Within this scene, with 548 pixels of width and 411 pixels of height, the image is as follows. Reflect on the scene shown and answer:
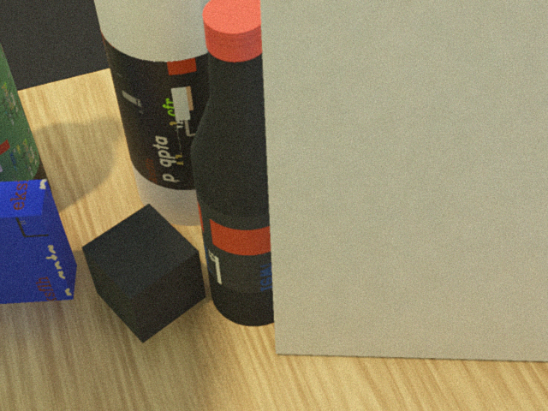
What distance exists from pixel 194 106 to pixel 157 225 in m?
0.081

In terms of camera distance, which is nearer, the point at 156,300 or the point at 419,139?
the point at 419,139

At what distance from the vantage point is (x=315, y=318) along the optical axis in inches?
19.74

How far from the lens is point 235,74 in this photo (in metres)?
0.403

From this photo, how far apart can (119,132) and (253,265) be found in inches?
8.78

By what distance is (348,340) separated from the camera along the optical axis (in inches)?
20.46

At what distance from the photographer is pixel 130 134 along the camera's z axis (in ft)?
1.828

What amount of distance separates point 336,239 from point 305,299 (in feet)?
0.197

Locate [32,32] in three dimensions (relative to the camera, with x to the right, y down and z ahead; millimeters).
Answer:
(-637, -456, 2221)

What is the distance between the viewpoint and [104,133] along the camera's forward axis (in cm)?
66.8

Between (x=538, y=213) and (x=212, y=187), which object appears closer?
(x=538, y=213)

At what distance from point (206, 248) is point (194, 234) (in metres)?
0.091

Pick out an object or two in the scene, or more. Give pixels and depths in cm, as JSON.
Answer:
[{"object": "bottle", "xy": [235, 165], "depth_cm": 43.9}, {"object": "cube", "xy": [145, 271], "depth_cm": 51.8}]

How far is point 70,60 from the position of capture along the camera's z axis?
2.146 metres

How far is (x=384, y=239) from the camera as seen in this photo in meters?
0.439

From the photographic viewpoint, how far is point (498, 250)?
442mm

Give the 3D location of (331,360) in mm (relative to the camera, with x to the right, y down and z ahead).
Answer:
(37, 98, 536)

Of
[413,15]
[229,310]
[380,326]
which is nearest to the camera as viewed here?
[413,15]
